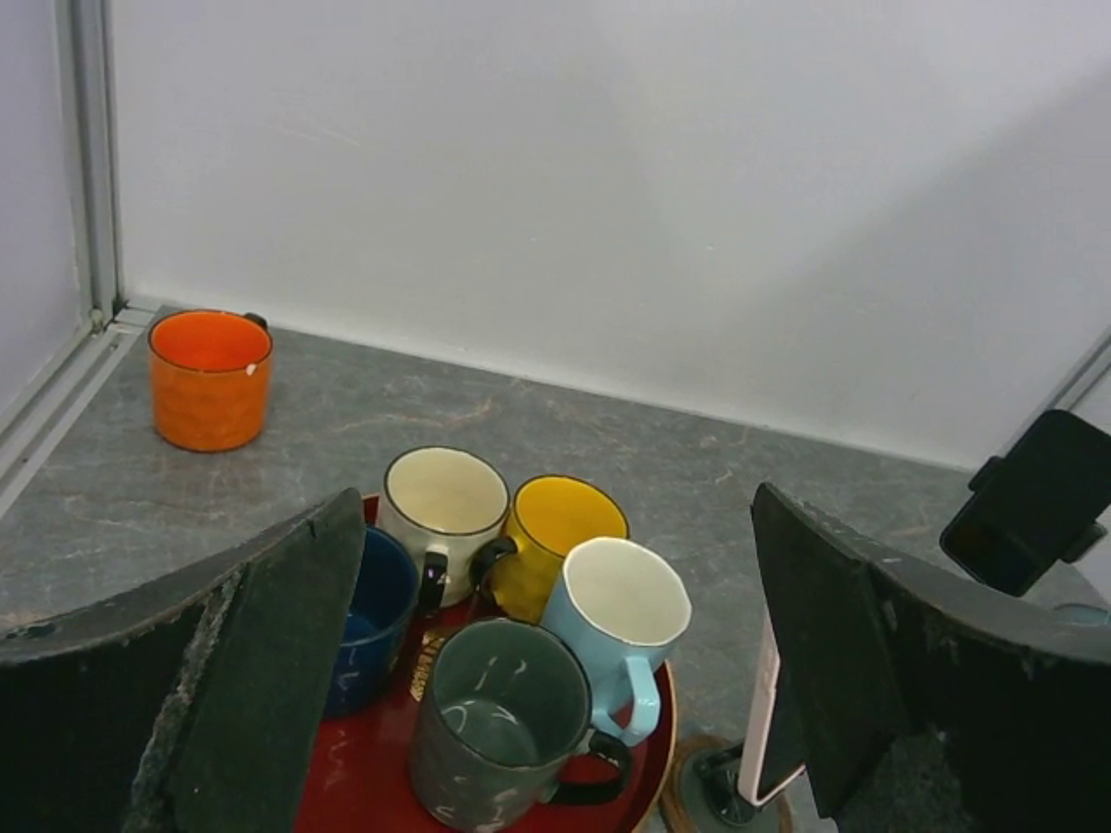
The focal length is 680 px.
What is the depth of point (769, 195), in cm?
73.2
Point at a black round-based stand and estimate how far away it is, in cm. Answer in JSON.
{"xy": [700, 802], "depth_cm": 42.9}
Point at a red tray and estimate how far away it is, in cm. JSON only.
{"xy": [356, 788], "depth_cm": 37.9}
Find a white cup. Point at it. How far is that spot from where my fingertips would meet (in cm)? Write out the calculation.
Where the fingertips would meet: pixel (557, 504), depth ≈ 14.9 cm
White cup: pixel (445, 498), depth ≈ 51.3 cm
Ahead = object depth − fingertip depth = 51.3 − 14.9 = 36.4 cm
Right of the fingertips ≈ -8.9 cm
Down from the fingertips ≈ 4.1 cm
Distance = √(ahead² + right² + down²) = √(36.4² + (-8.9)² + 4.1²) = 37.7 cm
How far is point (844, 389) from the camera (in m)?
0.901
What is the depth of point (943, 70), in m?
0.676
